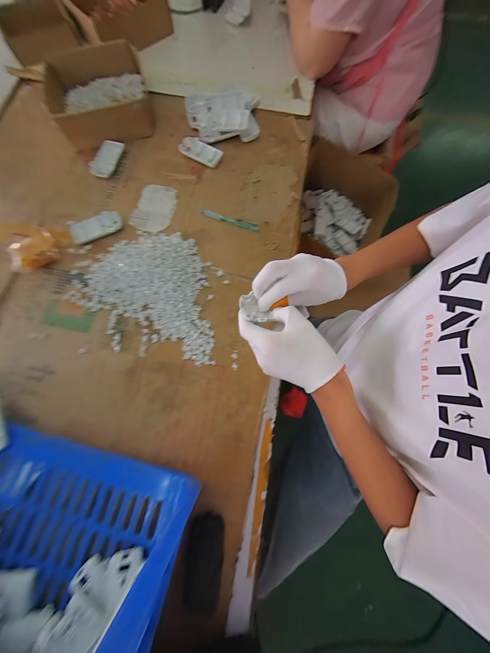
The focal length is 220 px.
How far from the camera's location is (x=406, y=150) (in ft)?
3.277

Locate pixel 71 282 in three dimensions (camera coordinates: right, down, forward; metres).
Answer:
(-0.336, -0.086, 0.433)

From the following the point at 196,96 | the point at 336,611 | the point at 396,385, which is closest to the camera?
the point at 396,385

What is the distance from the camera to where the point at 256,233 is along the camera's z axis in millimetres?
469

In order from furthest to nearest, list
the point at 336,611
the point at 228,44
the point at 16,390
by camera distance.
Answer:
1. the point at 336,611
2. the point at 228,44
3. the point at 16,390

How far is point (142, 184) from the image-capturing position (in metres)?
0.488

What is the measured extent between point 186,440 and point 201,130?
26.14 inches

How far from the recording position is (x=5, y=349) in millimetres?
402

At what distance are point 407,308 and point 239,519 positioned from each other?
398 millimetres

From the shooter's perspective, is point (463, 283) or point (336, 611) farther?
point (336, 611)

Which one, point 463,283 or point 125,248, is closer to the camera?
point 463,283

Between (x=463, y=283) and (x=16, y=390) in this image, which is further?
(x=16, y=390)

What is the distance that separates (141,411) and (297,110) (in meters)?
0.746

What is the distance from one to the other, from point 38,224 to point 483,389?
735 mm

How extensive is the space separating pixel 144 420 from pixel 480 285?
463mm

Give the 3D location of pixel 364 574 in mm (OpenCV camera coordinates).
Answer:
(477, 992, 890)

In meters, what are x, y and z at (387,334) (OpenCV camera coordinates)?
(0.186, 0.010, 0.290)

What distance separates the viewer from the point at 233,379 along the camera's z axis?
0.401m

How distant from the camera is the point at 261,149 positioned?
52.1 centimetres

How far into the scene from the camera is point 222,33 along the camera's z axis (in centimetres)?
58.6

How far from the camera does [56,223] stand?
46.5cm

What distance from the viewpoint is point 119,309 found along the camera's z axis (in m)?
0.422

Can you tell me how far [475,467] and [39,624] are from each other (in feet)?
1.747
